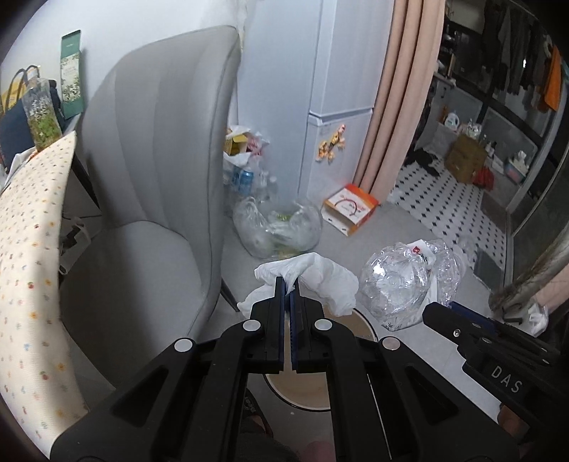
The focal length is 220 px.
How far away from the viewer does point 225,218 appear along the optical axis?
1136mm

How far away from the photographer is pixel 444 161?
6.286ft

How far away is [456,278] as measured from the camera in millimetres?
141

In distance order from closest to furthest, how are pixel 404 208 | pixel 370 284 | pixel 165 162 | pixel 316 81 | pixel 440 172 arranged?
pixel 370 284
pixel 165 162
pixel 316 81
pixel 404 208
pixel 440 172

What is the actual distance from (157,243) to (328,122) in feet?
2.32

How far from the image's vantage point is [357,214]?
1084 millimetres

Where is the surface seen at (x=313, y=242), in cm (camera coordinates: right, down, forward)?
(12.3, 6.4, 92.5)

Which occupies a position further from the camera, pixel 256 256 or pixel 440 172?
pixel 440 172

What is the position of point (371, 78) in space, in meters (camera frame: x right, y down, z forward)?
(0.385, -0.660, 0.745)

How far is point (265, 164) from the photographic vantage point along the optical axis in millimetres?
1082

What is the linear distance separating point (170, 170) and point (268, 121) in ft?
2.13

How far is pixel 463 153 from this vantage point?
1.57 m

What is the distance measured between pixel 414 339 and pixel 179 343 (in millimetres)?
1036

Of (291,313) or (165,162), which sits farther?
(165,162)

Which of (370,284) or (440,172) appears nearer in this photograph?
(370,284)

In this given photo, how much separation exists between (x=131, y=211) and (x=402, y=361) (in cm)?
64.5

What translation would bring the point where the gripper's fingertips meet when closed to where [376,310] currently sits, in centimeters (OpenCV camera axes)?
(7.5, 3.3, 2.7)

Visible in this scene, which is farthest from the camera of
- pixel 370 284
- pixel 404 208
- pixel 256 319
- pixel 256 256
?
pixel 404 208

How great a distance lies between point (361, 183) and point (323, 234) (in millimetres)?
412

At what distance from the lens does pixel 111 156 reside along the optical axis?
395 millimetres

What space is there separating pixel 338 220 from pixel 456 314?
1034mm

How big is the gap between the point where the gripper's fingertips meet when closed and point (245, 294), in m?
0.80

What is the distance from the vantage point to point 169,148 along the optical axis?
0.36m

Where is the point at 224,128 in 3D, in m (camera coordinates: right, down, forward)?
(-0.077, -0.129, 0.255)

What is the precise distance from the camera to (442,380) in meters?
0.04

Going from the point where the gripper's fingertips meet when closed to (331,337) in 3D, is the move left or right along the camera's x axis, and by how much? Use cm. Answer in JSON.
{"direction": "right", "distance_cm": 1.7}

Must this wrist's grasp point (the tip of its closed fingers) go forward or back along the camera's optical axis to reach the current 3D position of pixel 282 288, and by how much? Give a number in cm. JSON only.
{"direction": "back", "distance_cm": 2.0}
